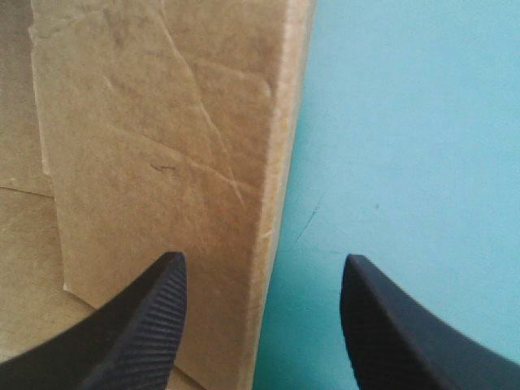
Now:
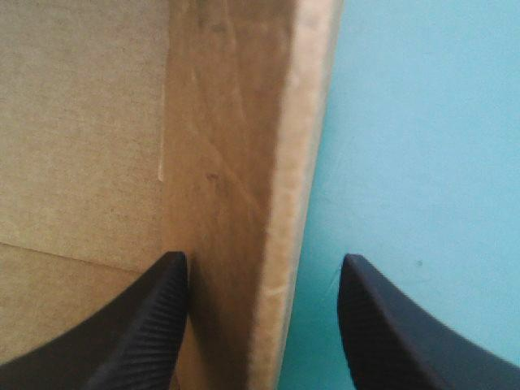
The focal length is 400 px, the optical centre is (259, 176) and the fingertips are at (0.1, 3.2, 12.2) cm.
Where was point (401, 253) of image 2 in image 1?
[363, 199]
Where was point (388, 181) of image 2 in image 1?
[354, 144]
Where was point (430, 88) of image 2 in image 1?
[388, 73]
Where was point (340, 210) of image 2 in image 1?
[315, 167]
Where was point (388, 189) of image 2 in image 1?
[354, 150]
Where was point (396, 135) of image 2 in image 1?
[361, 108]
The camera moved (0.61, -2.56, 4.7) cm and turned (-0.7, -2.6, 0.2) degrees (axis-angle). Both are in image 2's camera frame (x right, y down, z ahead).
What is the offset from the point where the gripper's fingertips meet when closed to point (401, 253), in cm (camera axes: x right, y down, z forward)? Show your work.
Match in image 1: (363, 199)
Lens distortion: small
Corrected for the turn = (363, 199) rotated by (0.7, 2.6, -0.2) degrees = (383, 194)
Disparity in y = 194 - 253 = -59 px
Pixels from centre = 194 - 176 = 18 px
Depth = (focal length * move down - pixels from centre * move ahead) / disparity = (400 * (-2.56) - 18 * 4.7) / (-59) = (-1024 - 84.6) / (-59) = -1108.6 / (-59) = 18.8 cm
Right of the camera = (x - centre x) * depth / focal length = (401 - 259) * 18.8 / 400 = 6.7 cm
Down from the camera = (y - centre y) * depth / focal length = (253 - 176) * 18.8 / 400 = 3.6 cm
Offset = (right, down, depth) - fingertips = (6.7, 3.6, 18.8) - (0.1, 3.2, 12.2) = (6.6, 0.4, 6.6) cm
Would the fingertips close on that exact spot? no
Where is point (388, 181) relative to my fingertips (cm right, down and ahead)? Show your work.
Match in image 1: (354, 144)
Lens distortion: small
Corrected for the turn = (354, 144) rotated by (0.7, 2.6, -0.2) degrees = (373, 138)
Disparity in y = 138 - 181 = -43 px
Pixels from centre = 138 - 176 = -38 px
Depth = (focal length * move down - pixels from centre * move ahead) / disparity = (400 * (-2.56) - (-38) * 4.7) / (-43) = (-1024 - (-178.6)) / (-43) = -845.4 / (-43) = 19.7 cm
Right of the camera = (x - centre x) * depth / focal length = (388 - 259) * 19.7 / 400 = 6.4 cm
Down from the camera = (y - centre y) * depth / focal length = (181 - 176) * 19.7 / 400 = 0.2 cm
Offset = (right, down, depth) - fingertips = (6.4, 0.2, 19.7) - (0.1, 3.2, 12.2) = (6.3, -3.0, 7.5) cm
Would the fingertips close on that exact spot? no
